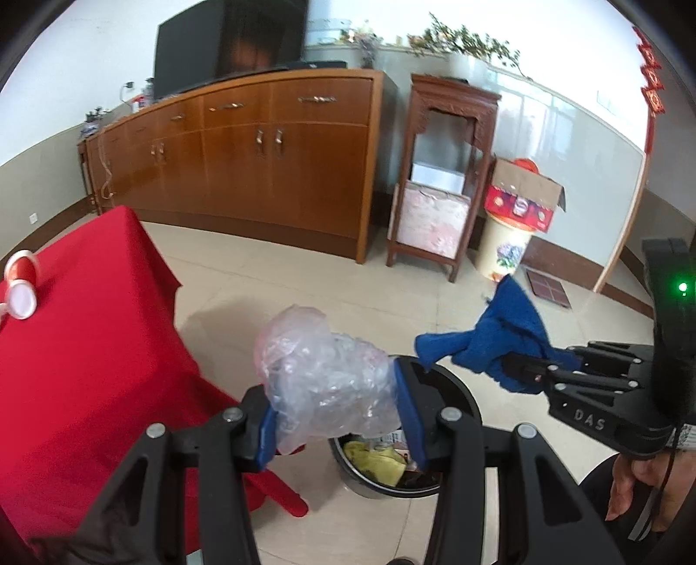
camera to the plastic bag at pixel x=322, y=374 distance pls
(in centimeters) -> About 10.0 cm.
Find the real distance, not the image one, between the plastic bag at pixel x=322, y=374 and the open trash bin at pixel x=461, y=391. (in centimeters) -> It comes to 37.3 cm.
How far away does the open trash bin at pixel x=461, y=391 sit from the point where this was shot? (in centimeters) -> Estimated at 38.5 cm.
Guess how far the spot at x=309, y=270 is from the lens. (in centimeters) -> Maybe 103.5 cm.
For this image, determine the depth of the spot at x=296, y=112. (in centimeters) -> 78.6 cm or so.
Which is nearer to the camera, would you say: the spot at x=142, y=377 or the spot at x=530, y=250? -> The spot at x=142, y=377 is the nearer one.
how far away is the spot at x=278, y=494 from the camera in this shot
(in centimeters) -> Looks like 28.2 cm.
